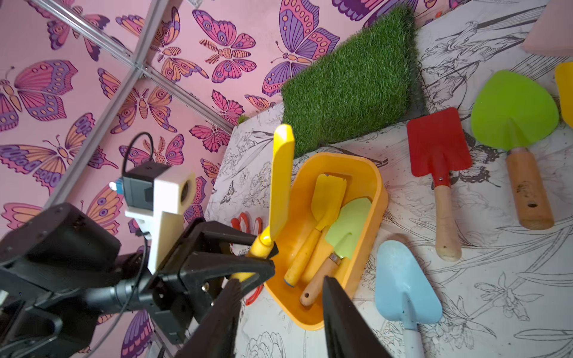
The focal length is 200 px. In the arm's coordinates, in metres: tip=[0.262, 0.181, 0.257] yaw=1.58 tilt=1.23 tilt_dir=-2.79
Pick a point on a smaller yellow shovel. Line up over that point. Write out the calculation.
Smaller yellow shovel: at (329, 199)
Spot straight below the gripper: (422, 318)
Gap right in the image ≈ -0.087 m
Gap up in the image ≈ 0.175 m
Image right, in the arm's axes = (cos(yaw), sin(yaw)) = (cos(1.58), sin(1.58)) = (-0.009, 1.000)
Image up, in the arm's axes = (-sin(yaw), cos(yaw)) = (-1.000, -0.009)
Move = gap right · image right + gap up · image up = -0.087 · (-0.009, 1.000) + 0.175 · (-1.000, -0.009) = (-0.174, -0.089) m
New position = tip + move = (0.262, 0.181) + (-0.174, -0.089) = (0.088, 0.092) m
Distance to move = √((-0.174)² + (-0.089)²) = 0.195 m
Lined up before moving (within 0.02 m)? 0.195 ≥ 0.02, so no
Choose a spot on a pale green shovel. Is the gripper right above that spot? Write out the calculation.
Pale green shovel: at (349, 225)
Spot straight below the gripper: (422, 318)
Gap right in the image ≈ -0.062 m
Gap up in the image ≈ 0.123 m
Image right, in the arm's axes = (cos(yaw), sin(yaw)) = (cos(1.58), sin(1.58)) = (-0.009, 1.000)
Image up, in the arm's axes = (-sin(yaw), cos(yaw)) = (-1.000, -0.009)
Move = gap right · image right + gap up · image up = -0.062 · (-0.009, 1.000) + 0.123 · (-1.000, -0.009) = (-0.122, -0.063) m
New position = tip + move = (0.262, 0.181) + (-0.122, -0.063) = (0.140, 0.118) m
Distance to move = √((-0.122)² + (-0.063)²) = 0.137 m
Lined up (within 0.02 m)? 0.137 ≥ 0.02, so no
